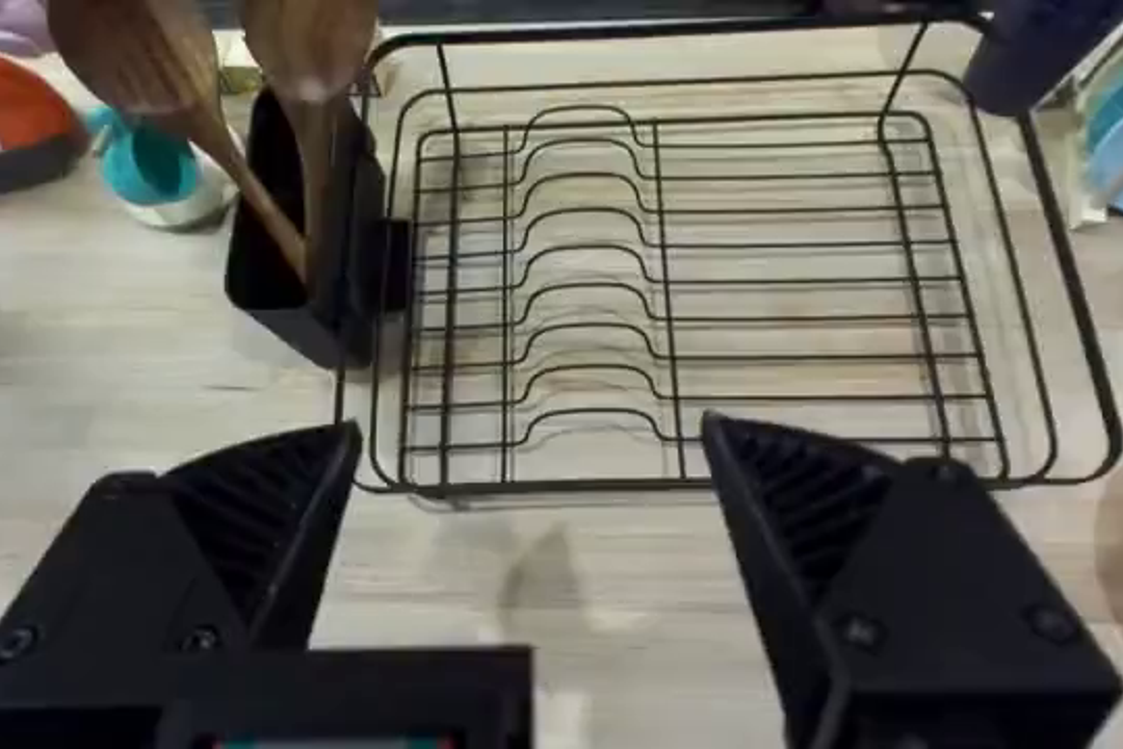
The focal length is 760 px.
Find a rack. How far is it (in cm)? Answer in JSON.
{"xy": [745, 238], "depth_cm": 52.7}
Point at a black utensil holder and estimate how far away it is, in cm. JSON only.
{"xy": [319, 313], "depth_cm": 40.2}
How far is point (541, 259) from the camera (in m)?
0.531
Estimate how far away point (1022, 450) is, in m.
0.463
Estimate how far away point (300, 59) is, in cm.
38.2
